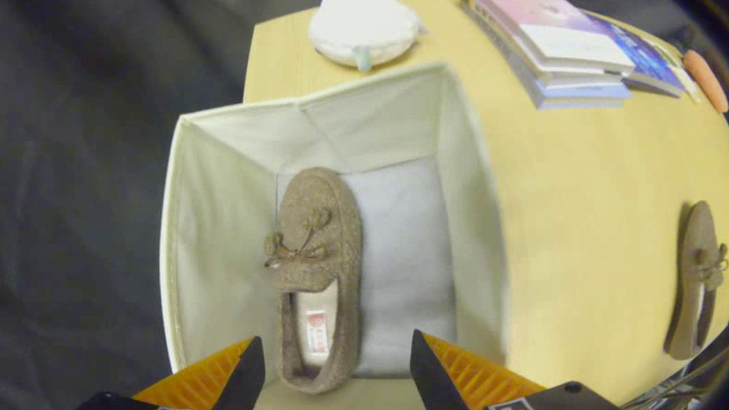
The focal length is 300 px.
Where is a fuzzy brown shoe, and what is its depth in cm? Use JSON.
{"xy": [316, 247], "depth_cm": 27.3}
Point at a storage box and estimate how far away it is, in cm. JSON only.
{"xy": [386, 126], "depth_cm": 22.0}
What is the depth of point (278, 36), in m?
0.405
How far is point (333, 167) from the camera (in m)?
0.302
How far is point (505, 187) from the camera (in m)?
0.280
